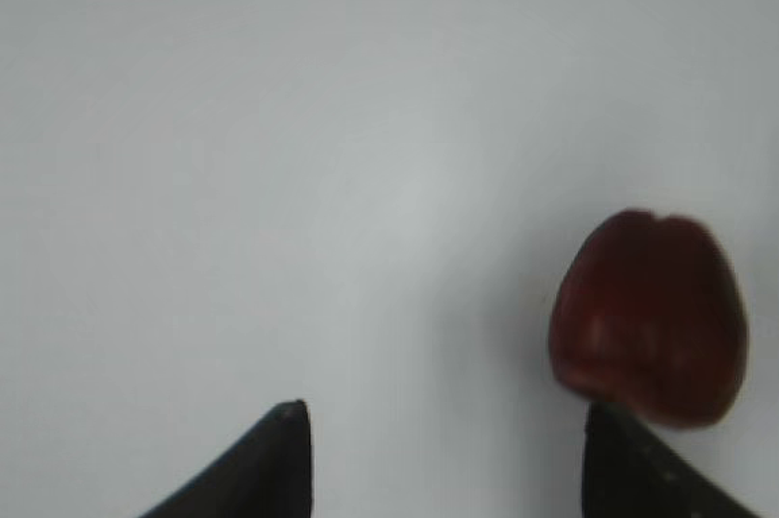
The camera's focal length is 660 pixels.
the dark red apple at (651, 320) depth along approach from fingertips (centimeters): 11.0
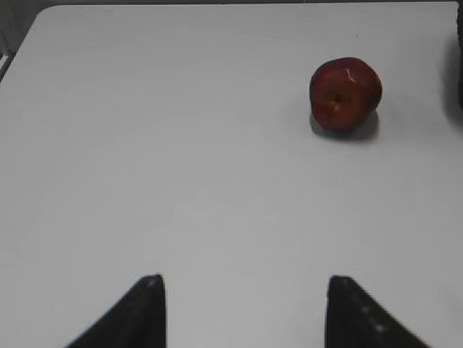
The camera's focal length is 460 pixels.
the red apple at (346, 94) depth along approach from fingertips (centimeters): 36.0
